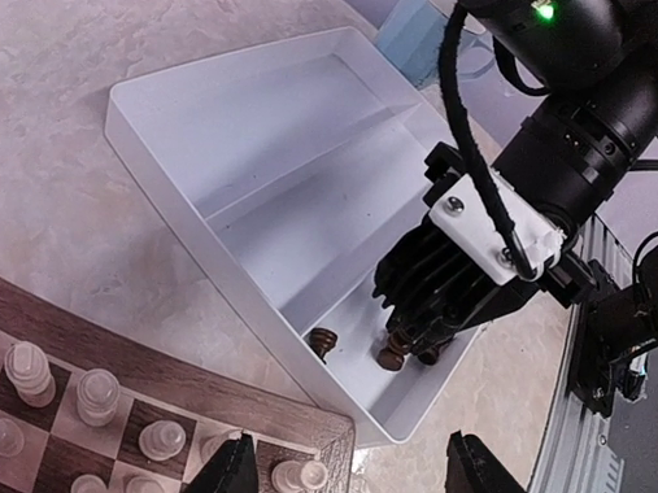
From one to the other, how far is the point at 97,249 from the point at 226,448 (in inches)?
7.26

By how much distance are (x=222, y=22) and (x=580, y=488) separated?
526 millimetres

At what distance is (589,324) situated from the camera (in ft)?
1.387

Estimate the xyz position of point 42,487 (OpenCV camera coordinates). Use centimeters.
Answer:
(-11.8, 9.9, 14.5)

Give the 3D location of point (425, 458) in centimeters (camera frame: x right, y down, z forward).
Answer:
(6.1, 13.7, 26.9)

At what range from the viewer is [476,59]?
418mm

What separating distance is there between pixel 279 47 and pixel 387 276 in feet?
0.909

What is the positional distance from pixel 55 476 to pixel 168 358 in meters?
0.078

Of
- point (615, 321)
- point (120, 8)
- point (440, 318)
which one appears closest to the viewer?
point (440, 318)

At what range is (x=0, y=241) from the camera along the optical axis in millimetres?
204

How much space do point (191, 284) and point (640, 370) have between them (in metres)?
0.502

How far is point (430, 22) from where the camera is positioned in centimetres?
36.5

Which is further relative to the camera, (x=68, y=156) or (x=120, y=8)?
(x=120, y=8)

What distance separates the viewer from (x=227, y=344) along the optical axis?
0.247 meters

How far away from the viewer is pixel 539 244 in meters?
0.142

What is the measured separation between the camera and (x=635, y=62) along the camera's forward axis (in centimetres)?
15.7

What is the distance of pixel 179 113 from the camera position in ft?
0.998

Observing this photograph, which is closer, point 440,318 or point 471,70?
point 440,318

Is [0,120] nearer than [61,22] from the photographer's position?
Yes

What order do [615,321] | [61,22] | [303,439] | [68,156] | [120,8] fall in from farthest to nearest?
1. [615,321]
2. [120,8]
3. [61,22]
4. [68,156]
5. [303,439]

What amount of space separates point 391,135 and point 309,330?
221 mm

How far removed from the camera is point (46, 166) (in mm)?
237

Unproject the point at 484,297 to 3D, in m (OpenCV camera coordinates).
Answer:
(0.051, 0.017, 0.143)
